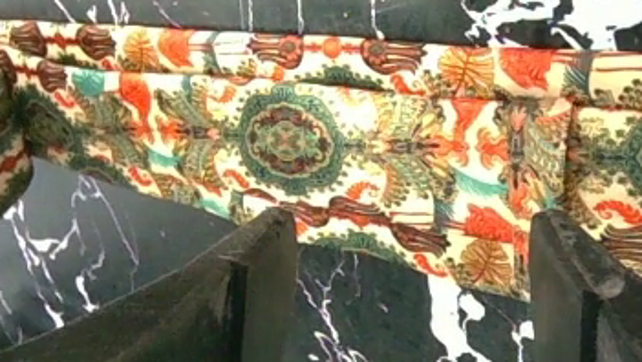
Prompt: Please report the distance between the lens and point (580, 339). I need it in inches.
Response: Close to 3.6 inches.

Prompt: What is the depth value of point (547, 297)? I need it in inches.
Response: 4.6 inches from the camera.

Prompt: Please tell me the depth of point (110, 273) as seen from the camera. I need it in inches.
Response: Depth: 12.7 inches.

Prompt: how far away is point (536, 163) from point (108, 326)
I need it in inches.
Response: Best guess: 3.7 inches.

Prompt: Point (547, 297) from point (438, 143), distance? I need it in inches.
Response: About 2.6 inches, straight-line.

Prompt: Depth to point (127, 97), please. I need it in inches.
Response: 9.4 inches, roughly.

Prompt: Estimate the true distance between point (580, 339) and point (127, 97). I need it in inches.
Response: Approximately 6.9 inches.

